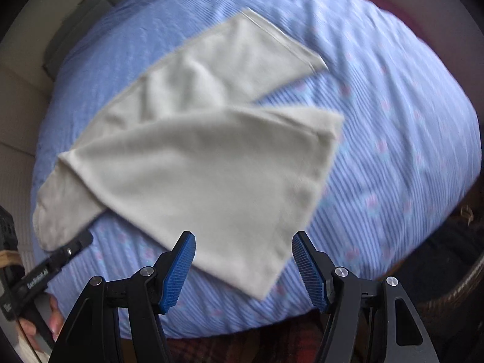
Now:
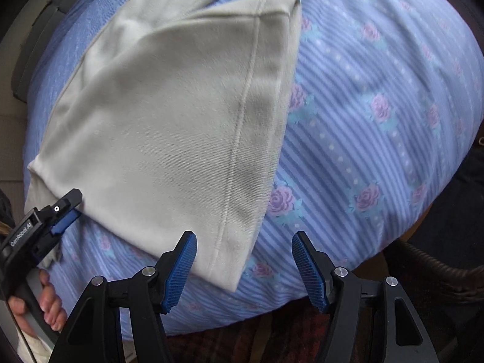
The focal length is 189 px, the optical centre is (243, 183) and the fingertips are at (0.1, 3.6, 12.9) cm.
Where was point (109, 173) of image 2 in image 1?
[175, 205]
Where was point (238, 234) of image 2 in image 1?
[274, 264]
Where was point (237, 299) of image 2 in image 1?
[254, 310]
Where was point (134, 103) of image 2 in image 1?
[211, 159]
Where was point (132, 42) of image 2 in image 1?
[214, 103]
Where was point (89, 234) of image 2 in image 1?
[129, 242]
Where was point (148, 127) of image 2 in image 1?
[220, 183]
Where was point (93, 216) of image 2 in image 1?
[147, 231]
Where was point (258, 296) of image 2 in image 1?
[269, 309]
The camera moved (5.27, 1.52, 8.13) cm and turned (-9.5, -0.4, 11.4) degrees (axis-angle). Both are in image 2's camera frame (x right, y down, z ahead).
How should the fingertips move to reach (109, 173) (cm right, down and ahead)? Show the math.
Same point in image 1: (175, 205)
Lens distortion: too large to triangulate
Estimated depth ≈ 15.6 cm
Right of the camera ≈ -13.6 cm
Down from the camera ≈ -1.0 cm
From the fingertips = (right, down, depth) - fingertips = (-13.6, -1.0, 15.6) - (0.1, 3.6, 12.9) = (-13.7, -4.6, 2.7) cm
Between the fingers? no
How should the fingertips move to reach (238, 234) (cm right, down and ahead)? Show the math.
Same point in image 1: (274, 264)
Lens distortion: too large to triangulate
Estimated depth ≈ 11.9 cm
Right of the camera = (x - centre x) · depth / focal length = (238 - 243) · 11.9 / 189 = -0.3 cm
Down from the camera = (y - centre y) · depth / focal length = (234 - 183) · 11.9 / 189 = 3.2 cm
From the fingertips = (right, down, depth) - fingertips = (-0.3, 3.2, 11.9) - (0.1, 3.6, 12.9) = (-0.4, -0.4, -1.0) cm
Between the fingers? yes
